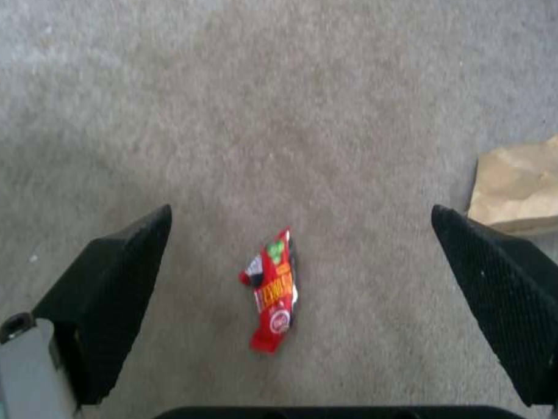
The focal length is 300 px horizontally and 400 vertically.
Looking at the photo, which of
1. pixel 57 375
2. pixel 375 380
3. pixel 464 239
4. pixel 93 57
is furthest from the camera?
pixel 93 57

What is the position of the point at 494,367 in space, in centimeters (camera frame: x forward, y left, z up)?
(25.3, -18.5, -10.1)

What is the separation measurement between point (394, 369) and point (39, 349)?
9.51 inches

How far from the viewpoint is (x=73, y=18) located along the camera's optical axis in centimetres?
31.1

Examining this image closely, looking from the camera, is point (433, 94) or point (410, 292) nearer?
point (410, 292)

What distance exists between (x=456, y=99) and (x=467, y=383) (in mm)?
232

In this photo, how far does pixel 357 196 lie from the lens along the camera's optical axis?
0.292 metres

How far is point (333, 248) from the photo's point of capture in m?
0.274

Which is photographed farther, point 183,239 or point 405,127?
point 405,127

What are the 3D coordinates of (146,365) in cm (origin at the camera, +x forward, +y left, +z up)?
(22.0, 10.0, -8.8)

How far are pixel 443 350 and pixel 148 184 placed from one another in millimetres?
279

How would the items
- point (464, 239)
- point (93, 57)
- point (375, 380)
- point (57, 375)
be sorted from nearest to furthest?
1. point (57, 375)
2. point (464, 239)
3. point (375, 380)
4. point (93, 57)

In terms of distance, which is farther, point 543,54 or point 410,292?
point 543,54

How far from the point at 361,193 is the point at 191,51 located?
21.1 centimetres

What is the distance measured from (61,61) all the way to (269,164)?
22.4 centimetres

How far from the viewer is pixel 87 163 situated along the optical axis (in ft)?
0.871

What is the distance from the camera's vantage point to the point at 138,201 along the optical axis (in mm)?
262

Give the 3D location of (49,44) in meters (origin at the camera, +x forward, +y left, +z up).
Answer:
(0.297, 0.235, 0.127)

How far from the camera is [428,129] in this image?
12.85 inches

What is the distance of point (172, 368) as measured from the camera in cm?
22.2

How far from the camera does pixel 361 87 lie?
331mm

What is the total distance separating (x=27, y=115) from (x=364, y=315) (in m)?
0.337

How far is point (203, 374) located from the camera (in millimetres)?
223
